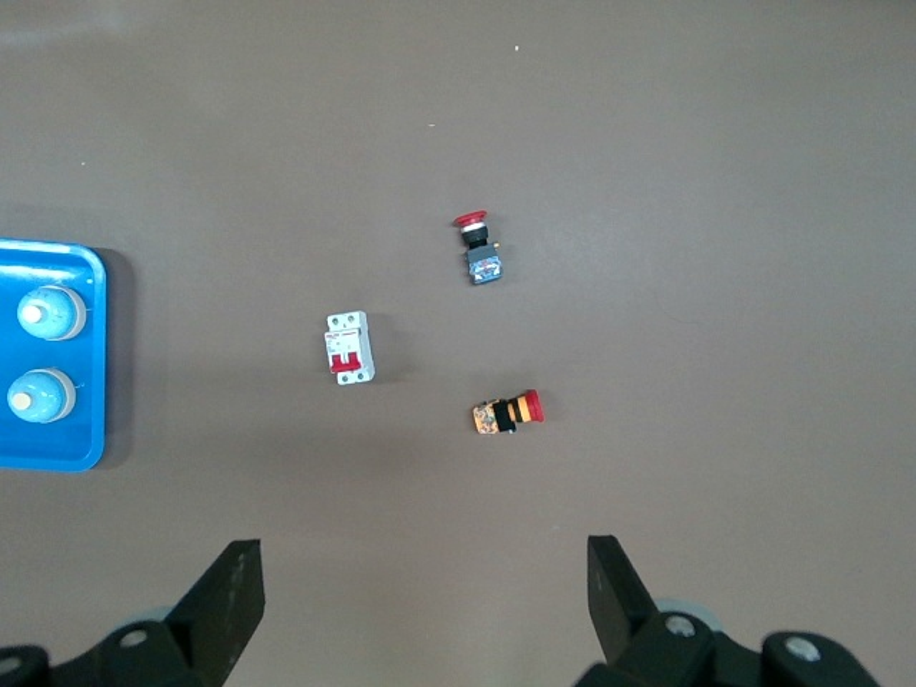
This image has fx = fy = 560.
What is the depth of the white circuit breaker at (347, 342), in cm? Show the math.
Real span ≈ 7.5 cm
Edges: (343, 314), (353, 382)
Apparent span = √((353 - 343)² + (382 - 314)²) = 69 px
Distance from the camera = focal length · real span / apparent span = 560 · 7.5 / 69 = 60.9 cm
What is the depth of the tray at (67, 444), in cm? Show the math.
Real span ≈ 26.1 cm
Edges: (53, 244), (53, 470)
Apparent span = 470 - 244 = 226 px
Distance from the camera = focal length · real span / apparent span = 560 · 26.1 / 226 = 64.7 cm
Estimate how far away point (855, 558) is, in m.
0.67
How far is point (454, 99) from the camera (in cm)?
62.5
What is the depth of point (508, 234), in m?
0.64
